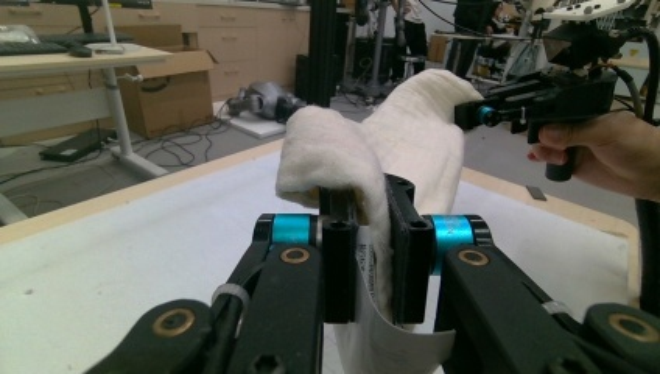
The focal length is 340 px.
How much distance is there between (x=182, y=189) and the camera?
1.517ft

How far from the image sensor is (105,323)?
0.888ft

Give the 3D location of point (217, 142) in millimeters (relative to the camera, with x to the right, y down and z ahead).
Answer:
(-765, -301, 2285)

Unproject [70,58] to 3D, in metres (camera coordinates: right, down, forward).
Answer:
(-0.940, -0.466, 1.214)

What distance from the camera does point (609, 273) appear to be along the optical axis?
1.210ft

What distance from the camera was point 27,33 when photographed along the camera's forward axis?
1.327 meters

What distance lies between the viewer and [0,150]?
194.0 centimetres

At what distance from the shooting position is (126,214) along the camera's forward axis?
401 mm

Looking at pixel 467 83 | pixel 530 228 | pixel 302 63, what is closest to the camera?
pixel 467 83

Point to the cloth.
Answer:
[366, 164]

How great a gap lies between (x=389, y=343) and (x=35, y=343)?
0.306 meters

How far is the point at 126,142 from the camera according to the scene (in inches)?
70.95

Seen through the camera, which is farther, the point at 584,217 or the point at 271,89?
the point at 271,89

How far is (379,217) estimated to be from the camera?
0.095 metres

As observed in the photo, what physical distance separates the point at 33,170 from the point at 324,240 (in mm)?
2297

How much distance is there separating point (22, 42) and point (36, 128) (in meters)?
0.406

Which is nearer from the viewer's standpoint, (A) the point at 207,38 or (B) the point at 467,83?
(B) the point at 467,83

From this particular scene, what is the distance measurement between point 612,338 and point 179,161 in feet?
7.142
